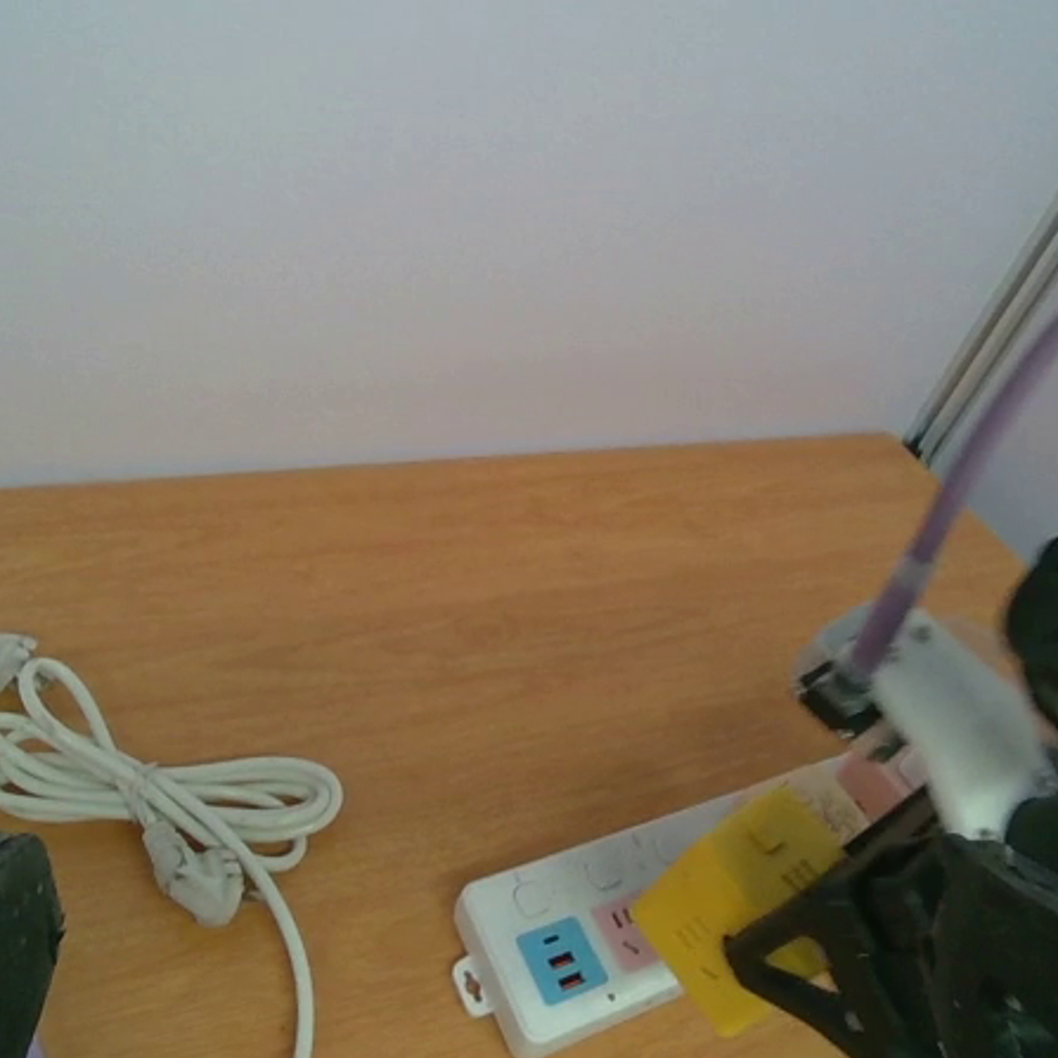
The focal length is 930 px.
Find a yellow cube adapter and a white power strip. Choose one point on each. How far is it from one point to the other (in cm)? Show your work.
Yellow cube adapter: pixel (775, 846), depth ≈ 34.2 cm
White power strip: pixel (559, 964), depth ≈ 42.3 cm
Difference across the image ≈ 10.7 cm
Depth difference = 42.3 - 34.2 = 8.1 cm
Distance = √(difference across the image² + depth difference²) = √(10.7² + 8.1²) = 13.4 cm
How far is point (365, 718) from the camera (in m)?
0.537
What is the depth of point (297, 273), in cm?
58.1
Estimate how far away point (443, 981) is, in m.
0.436
